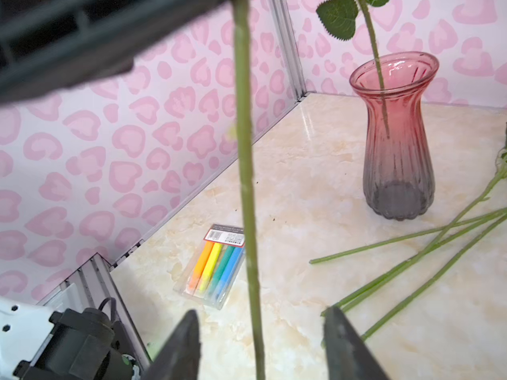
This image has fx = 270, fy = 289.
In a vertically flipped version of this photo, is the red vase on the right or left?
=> right
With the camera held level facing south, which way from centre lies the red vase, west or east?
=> west
